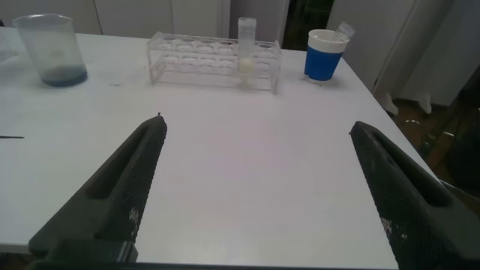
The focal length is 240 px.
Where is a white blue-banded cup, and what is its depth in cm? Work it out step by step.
Pixel: (325, 49)
Edge pixels: (323, 80), (329, 30)
Size in the image = √((329 - 323)² + (80 - 30)²) = 50 px
Real size ≈ 10.1 cm
Depth = focal length · real size / size in the image = 240 · 10.1 / 50 = 48.5 cm
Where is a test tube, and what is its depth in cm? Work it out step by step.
Pixel: (247, 22)
Edge pixels: (247, 17), (247, 74)
Size in the image = 74 - 17 = 57 px
Real size ≈ 9.4 cm
Depth = focal length · real size / size in the image = 240 · 9.4 / 57 = 39.6 cm
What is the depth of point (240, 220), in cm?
25.0
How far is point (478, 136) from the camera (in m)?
1.156
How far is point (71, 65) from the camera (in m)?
0.421
